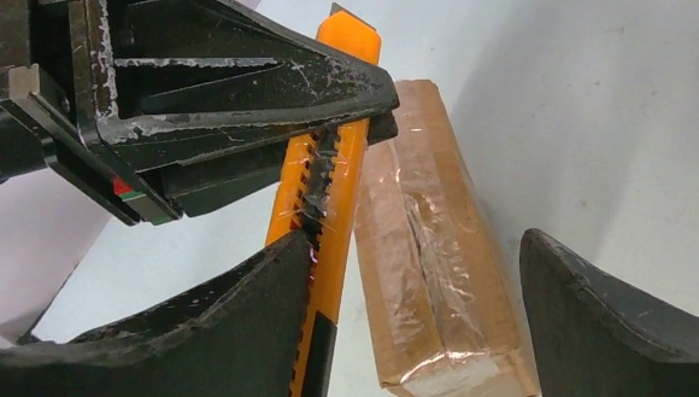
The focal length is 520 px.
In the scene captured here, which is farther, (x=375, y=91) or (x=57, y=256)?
(x=57, y=256)

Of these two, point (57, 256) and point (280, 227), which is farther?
point (57, 256)

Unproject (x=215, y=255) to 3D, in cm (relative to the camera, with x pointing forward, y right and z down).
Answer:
(59.4, -14.5, 6.2)

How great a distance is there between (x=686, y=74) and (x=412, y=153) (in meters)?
0.320

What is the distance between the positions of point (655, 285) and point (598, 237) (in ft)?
0.192

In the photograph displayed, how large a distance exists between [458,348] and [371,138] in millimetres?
135

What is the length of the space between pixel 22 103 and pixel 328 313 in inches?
3.52

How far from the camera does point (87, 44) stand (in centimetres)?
15.0

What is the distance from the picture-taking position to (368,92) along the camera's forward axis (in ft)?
0.527

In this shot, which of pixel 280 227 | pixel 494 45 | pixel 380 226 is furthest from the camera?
pixel 494 45

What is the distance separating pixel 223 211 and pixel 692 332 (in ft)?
1.909

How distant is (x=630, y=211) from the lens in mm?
417

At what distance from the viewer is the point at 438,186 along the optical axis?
0.307 m

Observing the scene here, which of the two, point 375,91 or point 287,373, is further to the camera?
point 375,91

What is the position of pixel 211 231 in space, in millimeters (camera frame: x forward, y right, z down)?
(613, -154, 36)

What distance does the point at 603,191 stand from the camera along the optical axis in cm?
43.6

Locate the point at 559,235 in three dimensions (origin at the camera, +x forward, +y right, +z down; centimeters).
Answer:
(43.5, 18.4, 3.3)

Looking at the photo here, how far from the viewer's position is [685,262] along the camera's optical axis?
15.00 inches

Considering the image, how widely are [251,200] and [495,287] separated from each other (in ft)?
1.283

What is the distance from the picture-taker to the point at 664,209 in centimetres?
40.6

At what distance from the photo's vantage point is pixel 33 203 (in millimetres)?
691

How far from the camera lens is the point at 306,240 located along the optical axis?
14.5cm

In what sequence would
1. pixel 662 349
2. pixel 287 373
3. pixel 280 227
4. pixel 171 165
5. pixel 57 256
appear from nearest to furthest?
1. pixel 662 349
2. pixel 287 373
3. pixel 280 227
4. pixel 171 165
5. pixel 57 256
